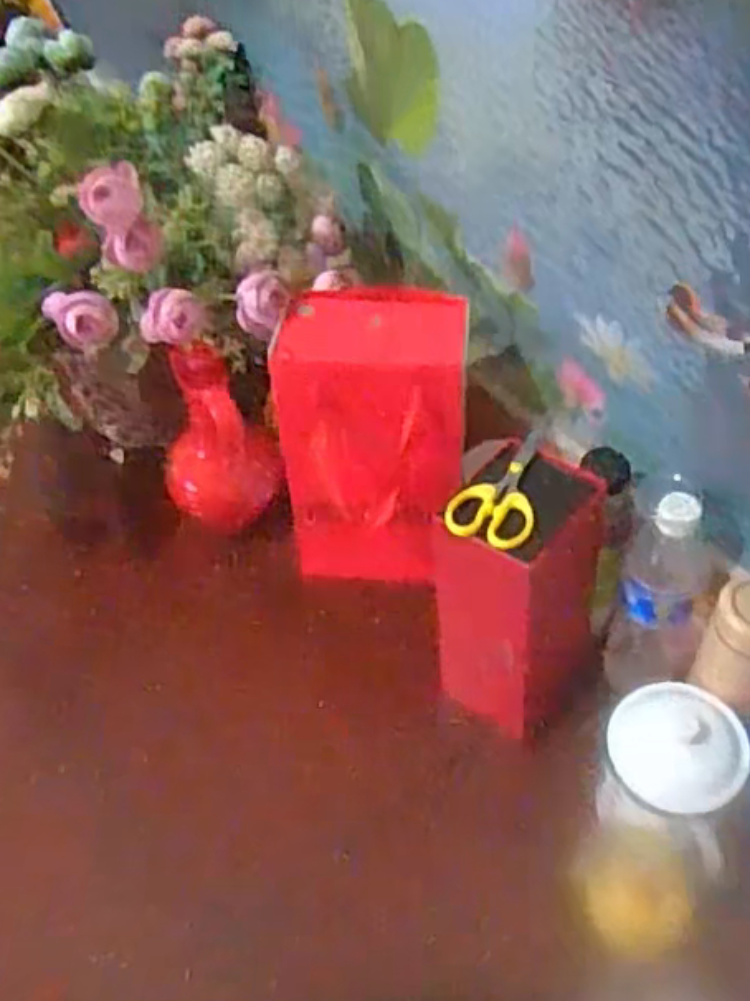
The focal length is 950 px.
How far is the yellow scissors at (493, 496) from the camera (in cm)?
70.2
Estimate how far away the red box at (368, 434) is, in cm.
84.4
